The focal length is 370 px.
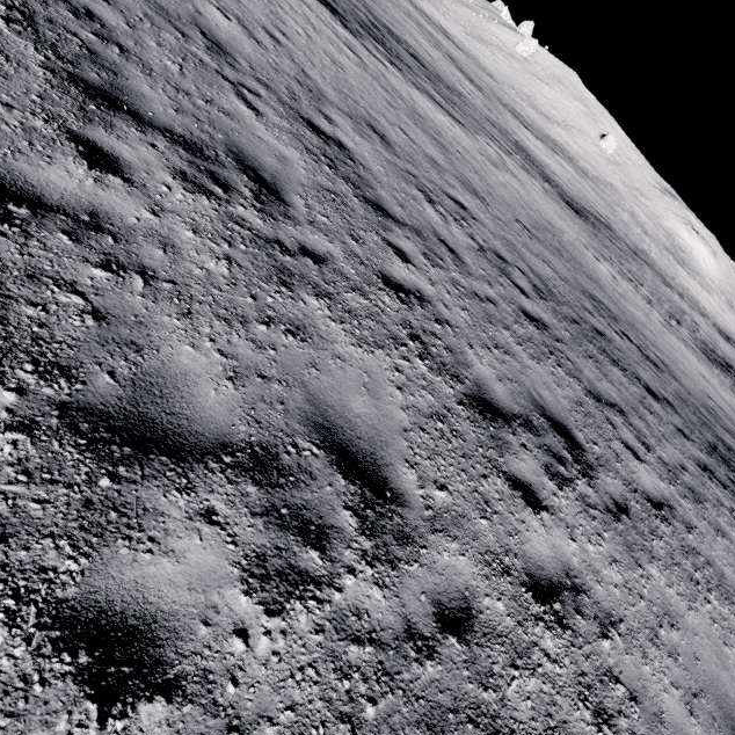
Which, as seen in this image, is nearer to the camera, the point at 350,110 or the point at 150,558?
the point at 150,558

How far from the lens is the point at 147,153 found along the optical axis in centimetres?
404

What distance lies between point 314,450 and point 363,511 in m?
0.64

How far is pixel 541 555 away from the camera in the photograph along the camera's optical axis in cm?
398

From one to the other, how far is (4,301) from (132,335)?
0.72 meters

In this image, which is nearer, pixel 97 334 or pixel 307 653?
pixel 307 653

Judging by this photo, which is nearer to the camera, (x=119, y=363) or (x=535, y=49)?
(x=119, y=363)

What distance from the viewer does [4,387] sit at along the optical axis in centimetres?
214

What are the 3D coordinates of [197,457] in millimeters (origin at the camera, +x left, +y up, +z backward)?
(1165, -615, -2541)

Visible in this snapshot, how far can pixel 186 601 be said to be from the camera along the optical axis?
2.07m

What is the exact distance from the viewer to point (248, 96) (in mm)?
6360

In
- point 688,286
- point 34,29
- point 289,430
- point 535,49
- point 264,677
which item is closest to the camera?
point 264,677

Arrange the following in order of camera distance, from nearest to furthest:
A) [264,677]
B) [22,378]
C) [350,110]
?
[264,677]
[22,378]
[350,110]

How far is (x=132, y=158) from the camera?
386 centimetres

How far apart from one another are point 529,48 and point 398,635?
9651 cm

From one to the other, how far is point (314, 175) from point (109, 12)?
3.48m

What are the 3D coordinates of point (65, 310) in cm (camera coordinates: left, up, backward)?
(211, 40, -259)

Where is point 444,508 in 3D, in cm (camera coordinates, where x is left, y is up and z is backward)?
(-74, -136, -358)

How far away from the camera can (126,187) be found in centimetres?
358

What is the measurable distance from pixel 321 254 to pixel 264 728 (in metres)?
4.48

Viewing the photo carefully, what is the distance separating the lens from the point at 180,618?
201 centimetres

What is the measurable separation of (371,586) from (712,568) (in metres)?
6.89

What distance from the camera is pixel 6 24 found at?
390 centimetres
